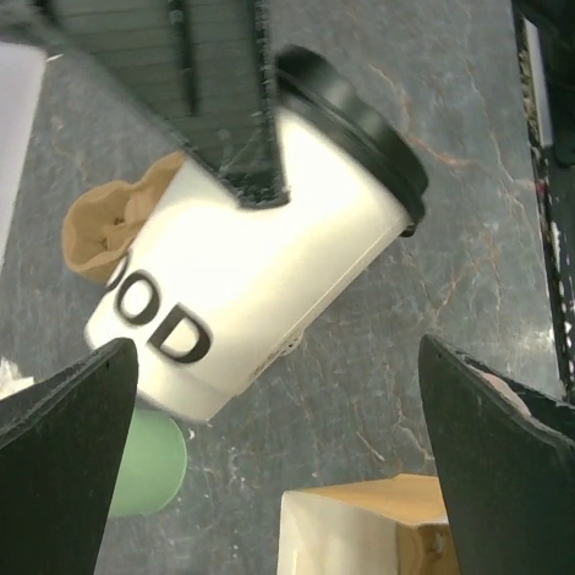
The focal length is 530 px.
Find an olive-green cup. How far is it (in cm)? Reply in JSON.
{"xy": [153, 465], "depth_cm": 50.0}
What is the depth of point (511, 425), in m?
0.09
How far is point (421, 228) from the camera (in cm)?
51.9
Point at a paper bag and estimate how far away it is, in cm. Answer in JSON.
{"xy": [370, 531], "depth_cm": 33.2}
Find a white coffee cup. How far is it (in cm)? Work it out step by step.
Position in the image: (233, 272)
Edge pixels: (177, 173), (320, 312)
Apparent size = sqrt((320 - 177)^2 + (312 - 173)^2) = 199 px
Real size: about 6.8 cm
Depth = focal length * real size / apparent size = 530 * 6.8 / 199 = 18.1 cm
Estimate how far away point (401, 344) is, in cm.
49.3
